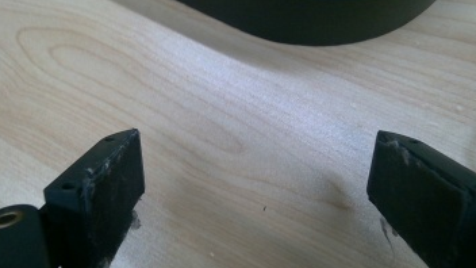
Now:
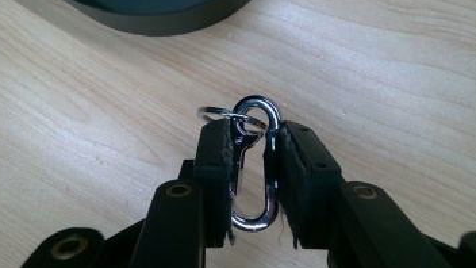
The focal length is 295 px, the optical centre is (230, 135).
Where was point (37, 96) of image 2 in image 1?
[170, 121]
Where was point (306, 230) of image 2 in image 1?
on the gripper
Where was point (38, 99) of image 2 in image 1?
[172, 125]
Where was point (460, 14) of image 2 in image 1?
out of view
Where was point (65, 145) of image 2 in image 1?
[209, 185]
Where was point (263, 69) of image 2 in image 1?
[467, 77]
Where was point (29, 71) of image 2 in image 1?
[161, 91]
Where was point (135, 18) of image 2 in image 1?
[333, 6]
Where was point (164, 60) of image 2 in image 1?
[336, 72]
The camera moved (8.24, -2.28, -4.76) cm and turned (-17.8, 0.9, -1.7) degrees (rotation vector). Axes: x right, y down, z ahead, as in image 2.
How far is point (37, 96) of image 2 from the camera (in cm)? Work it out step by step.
In image 1: (170, 121)
Lens distortion: small
Corrected for the turn = (170, 121) rotated by (17.8, -0.9, 1.7) degrees = (163, 22)
Parallax in x = 163 - 37 = 126 px
Pixels from centre = 163 - 230 = -67 px
Depth = (focal length · move right - pixels from centre · move ahead) / parallax = (295 · 8.24 - (-67) · (-4.76)) / 126 = (2430.8 - 318.92) / 126 = 2111.88 / 126 = 16.8 cm
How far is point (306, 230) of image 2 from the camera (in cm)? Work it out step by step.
In image 1: it moves with the camera, so can't triangulate
Estimated depth ≈ 7.9 cm
